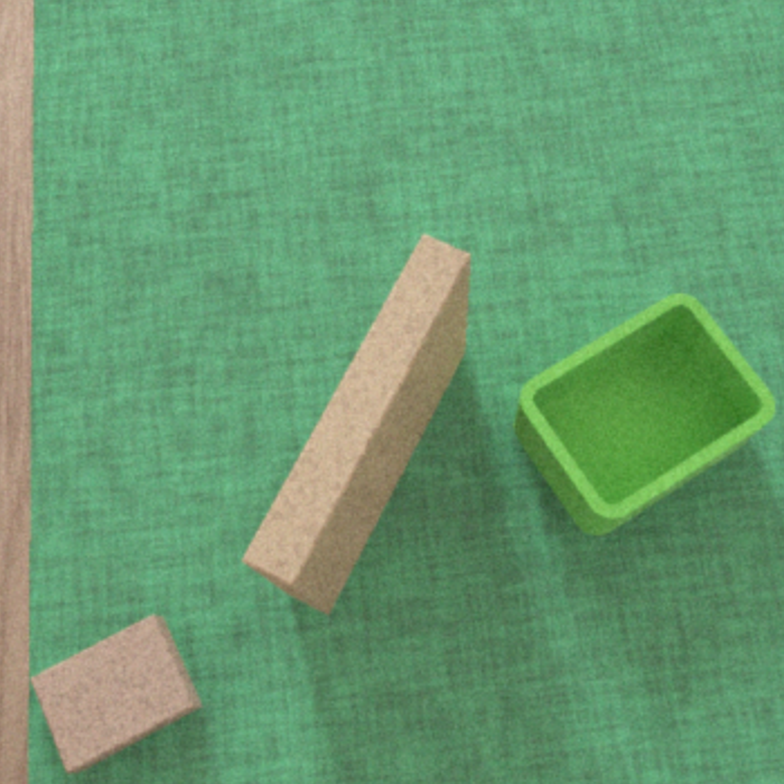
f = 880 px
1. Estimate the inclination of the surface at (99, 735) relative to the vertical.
about 90°
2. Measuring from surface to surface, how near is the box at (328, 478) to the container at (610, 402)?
about 3 centimeters
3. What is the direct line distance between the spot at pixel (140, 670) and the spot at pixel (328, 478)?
about 12 centimeters
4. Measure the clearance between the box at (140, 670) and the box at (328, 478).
about 5 centimeters
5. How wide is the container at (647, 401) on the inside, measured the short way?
about 6 centimeters
